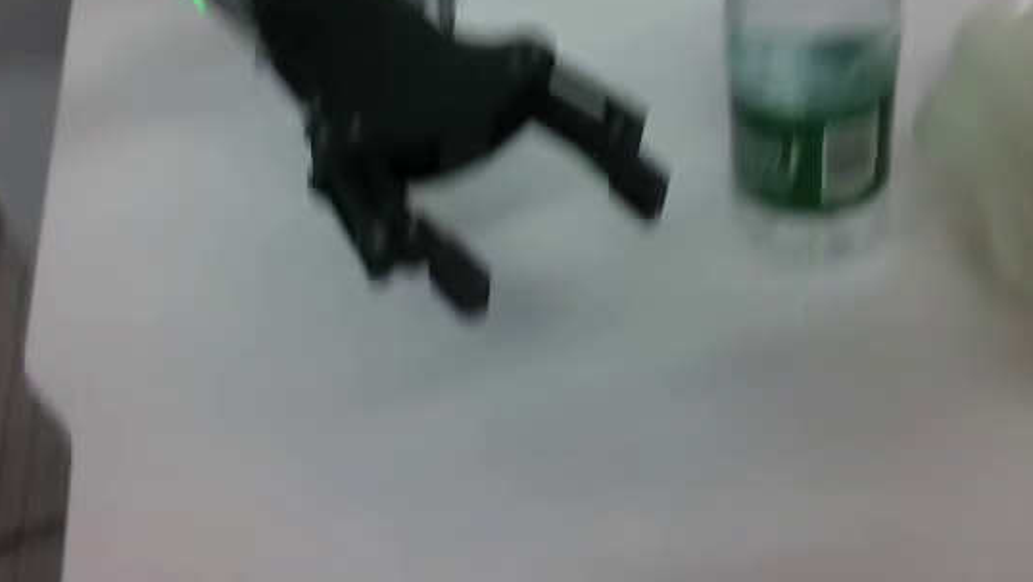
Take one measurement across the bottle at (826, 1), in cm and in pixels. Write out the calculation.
Actual size ≈ 5.5 cm
Endpoints: (726, 1), (899, 1)
Size in the image = 899 - 726 = 173 px
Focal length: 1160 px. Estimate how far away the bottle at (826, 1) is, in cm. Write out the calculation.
Distance = focal length × actual size / size in the image = 1160 × 5.5 / 173 = 36.9 cm
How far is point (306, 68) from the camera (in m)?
0.381
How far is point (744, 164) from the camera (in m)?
0.433
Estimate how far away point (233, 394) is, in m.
0.448
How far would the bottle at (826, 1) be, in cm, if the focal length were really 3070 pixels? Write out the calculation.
Distance = focal length × actual size / size in the image = 3070 × 5.5 / 173 = 97.6 cm
